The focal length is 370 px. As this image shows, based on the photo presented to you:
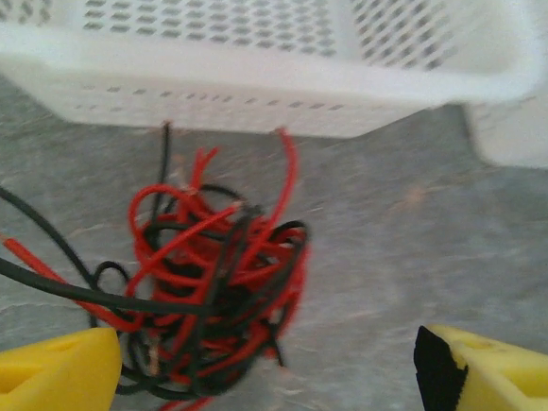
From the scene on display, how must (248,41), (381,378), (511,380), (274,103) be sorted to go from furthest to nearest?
1. (248,41)
2. (381,378)
3. (274,103)
4. (511,380)

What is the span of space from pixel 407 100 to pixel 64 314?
18.2 centimetres

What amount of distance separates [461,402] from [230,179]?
0.565 feet

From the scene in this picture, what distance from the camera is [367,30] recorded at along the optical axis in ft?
0.859

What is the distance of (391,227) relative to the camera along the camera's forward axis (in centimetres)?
24.3

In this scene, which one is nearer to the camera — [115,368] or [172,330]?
[115,368]

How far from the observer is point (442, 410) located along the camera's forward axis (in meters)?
0.081

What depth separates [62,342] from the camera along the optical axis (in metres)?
0.080

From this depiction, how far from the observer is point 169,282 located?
0.502ft

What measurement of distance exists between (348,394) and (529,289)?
15.1 cm

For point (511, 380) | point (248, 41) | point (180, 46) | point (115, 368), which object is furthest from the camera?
point (248, 41)

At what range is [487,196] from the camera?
27.4cm

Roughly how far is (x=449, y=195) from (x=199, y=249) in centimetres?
19.0

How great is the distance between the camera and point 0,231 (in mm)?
180

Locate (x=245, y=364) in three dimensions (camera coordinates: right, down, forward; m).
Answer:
(-0.012, 0.064, 0.149)

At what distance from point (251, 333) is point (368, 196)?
13.3 centimetres

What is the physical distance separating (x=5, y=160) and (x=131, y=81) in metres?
0.125

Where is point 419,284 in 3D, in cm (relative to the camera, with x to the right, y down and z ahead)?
(9.1, 5.0, 23.5)

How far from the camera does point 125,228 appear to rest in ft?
0.648

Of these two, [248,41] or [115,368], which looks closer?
[115,368]

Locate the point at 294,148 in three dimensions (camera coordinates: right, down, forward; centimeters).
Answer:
(1.3, -3.7, 24.3)

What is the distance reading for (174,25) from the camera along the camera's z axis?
0.795ft

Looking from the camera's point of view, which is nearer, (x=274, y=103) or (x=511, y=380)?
(x=511, y=380)
